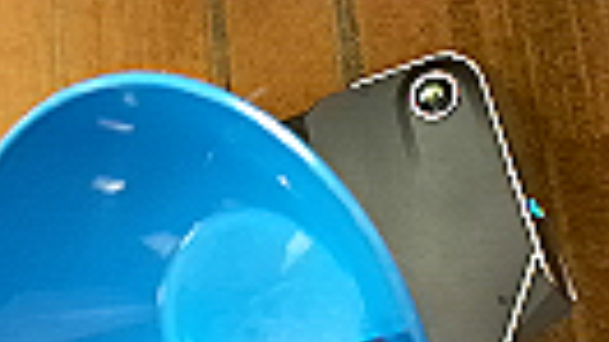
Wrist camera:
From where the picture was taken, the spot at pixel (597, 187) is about 0.62 meters away.
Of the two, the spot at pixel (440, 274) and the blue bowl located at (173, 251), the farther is the spot at pixel (440, 274).
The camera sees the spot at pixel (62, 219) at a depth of 0.16 meters.
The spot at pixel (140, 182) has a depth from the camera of 0.16 meters.
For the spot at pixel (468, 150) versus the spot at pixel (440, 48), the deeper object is the spot at pixel (440, 48).
